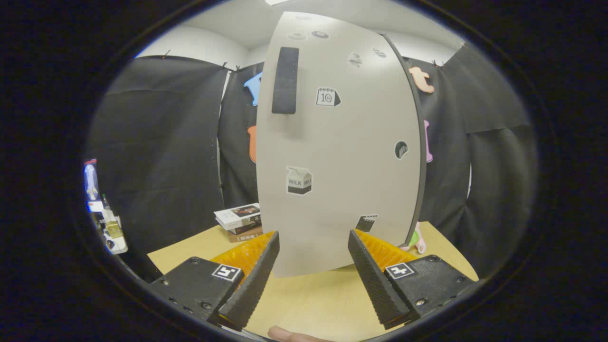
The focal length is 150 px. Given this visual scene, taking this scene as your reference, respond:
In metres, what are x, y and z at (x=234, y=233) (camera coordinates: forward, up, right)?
(0.558, -0.305, -0.321)

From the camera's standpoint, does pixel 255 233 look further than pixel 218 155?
No

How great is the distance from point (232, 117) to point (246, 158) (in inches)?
15.48

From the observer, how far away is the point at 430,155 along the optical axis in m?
0.730

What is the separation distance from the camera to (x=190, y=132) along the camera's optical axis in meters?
0.780

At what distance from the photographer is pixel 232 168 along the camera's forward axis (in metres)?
1.003

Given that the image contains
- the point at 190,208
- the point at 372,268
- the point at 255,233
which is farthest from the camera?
the point at 190,208

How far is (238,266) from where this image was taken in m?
0.077

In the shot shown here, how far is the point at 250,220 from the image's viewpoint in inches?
23.92

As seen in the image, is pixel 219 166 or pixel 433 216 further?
pixel 219 166

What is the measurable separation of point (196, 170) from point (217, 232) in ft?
1.751

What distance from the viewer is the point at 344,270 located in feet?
1.222

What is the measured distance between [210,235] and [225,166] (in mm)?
620

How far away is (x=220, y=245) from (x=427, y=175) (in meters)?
1.215

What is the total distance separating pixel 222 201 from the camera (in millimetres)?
1029

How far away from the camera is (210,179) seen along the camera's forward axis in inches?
37.38

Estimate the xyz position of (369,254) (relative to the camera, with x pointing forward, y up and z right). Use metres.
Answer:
(0.096, -0.073, 0.048)

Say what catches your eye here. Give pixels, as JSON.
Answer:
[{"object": "light wooden worktop", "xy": [308, 304]}]
